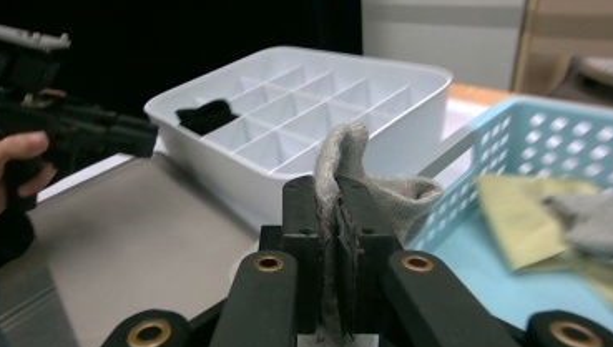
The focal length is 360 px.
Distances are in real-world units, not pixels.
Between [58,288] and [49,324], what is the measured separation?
0.134ft

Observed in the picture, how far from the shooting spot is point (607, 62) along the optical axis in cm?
162.4

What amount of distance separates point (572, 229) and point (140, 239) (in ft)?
1.204

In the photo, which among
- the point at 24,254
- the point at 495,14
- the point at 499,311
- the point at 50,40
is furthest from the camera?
the point at 495,14

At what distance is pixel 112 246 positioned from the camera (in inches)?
13.87

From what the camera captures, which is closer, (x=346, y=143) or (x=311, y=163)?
(x=346, y=143)

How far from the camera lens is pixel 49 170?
316mm

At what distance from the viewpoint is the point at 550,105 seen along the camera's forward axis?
28.7 cm

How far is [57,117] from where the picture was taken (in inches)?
11.82

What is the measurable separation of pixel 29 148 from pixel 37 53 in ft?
0.269

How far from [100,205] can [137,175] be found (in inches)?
2.42

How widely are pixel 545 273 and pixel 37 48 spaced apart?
43.0 centimetres

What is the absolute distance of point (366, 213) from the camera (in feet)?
0.285

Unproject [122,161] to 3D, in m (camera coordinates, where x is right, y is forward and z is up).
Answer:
(-0.259, 0.496, 0.016)

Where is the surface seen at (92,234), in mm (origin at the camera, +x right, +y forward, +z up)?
(-229, 373, -66)

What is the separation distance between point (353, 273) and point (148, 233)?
33.2 centimetres

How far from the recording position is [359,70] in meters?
0.470

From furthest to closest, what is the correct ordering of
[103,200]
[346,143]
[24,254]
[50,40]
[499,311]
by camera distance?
[103,200]
[24,254]
[50,40]
[499,311]
[346,143]

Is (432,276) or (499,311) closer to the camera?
(432,276)

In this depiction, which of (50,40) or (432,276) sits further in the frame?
(50,40)

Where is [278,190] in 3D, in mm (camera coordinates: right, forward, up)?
(-22, 280, -13)

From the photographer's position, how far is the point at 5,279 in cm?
33.3

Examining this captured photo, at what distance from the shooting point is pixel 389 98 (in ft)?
1.334
